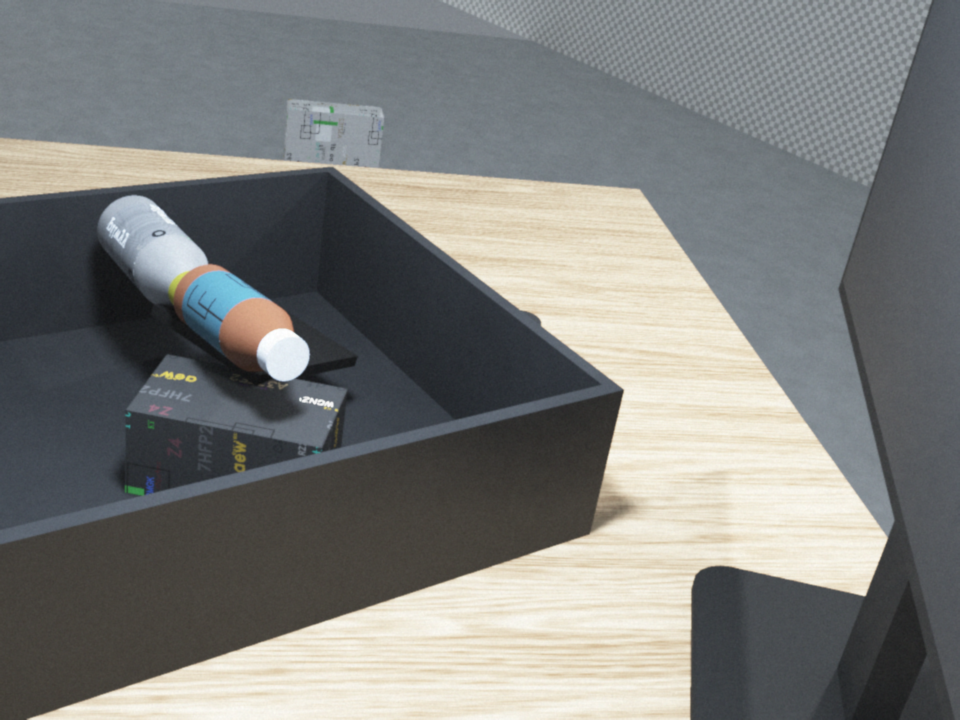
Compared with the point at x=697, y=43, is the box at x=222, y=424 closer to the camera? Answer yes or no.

yes

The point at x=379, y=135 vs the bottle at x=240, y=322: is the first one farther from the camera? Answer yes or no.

yes

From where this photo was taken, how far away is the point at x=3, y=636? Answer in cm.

60.7

